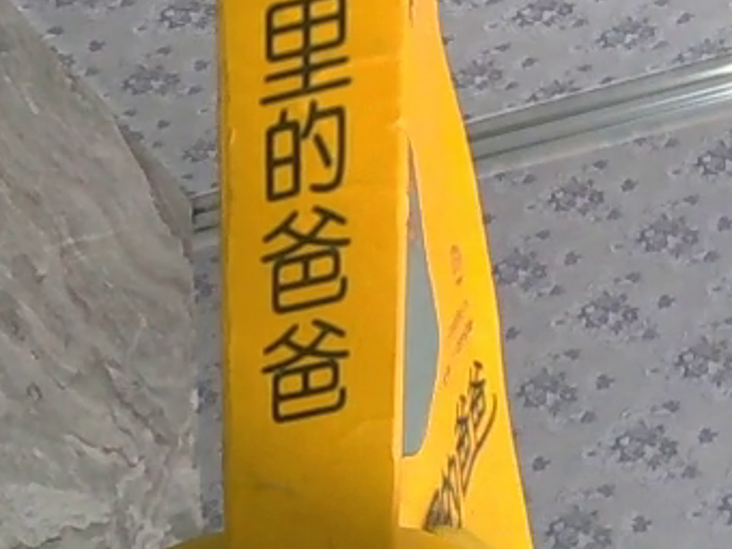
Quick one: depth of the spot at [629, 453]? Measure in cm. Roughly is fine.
The spot at [629, 453] lies at roughly 70 cm from the camera.
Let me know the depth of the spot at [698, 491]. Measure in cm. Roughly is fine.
From where the picture was taken, the spot at [698, 491] is about 67 cm away.
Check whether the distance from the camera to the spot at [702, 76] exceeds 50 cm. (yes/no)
Yes
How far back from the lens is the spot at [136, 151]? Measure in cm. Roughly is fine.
In this image, the depth of the spot at [136, 151] is roughly 72 cm.
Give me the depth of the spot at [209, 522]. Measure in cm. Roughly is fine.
The scene depth at the spot at [209, 522] is 70 cm.
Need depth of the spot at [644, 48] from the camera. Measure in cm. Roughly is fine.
Measured from the camera, the spot at [644, 48] is 76 cm away.
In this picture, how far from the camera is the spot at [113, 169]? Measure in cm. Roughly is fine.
Relative to the camera, the spot at [113, 169] sits at a depth of 67 cm.
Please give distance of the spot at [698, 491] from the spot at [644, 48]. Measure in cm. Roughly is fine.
Going straight from the spot at [698, 491] to the spot at [644, 48] covers 37 cm.
